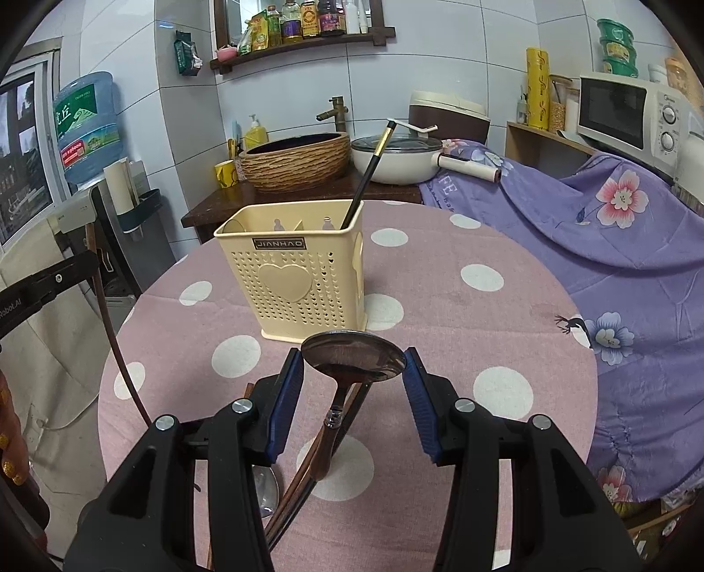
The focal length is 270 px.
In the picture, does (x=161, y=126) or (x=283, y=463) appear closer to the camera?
(x=283, y=463)

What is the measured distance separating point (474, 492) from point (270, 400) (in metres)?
0.069

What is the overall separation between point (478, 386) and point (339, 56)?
1.182 meters

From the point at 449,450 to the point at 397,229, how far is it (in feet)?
1.641

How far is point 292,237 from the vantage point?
22.6 cm

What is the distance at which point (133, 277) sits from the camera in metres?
0.720

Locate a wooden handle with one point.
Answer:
(320, 456)

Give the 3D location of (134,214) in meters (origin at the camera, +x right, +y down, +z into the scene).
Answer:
(-0.677, -0.217, 0.623)

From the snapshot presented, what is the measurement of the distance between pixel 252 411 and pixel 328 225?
9.28 inches

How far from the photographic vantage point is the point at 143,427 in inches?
8.70

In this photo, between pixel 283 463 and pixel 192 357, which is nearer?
pixel 283 463

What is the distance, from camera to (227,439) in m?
0.061

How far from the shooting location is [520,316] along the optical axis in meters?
0.316

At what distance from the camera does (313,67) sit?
2.754ft

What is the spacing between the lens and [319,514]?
0.165m

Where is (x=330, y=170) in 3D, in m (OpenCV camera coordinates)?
(-0.066, -0.349, 0.788)

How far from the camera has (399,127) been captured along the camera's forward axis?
0.987m

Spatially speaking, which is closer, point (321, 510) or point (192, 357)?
point (321, 510)
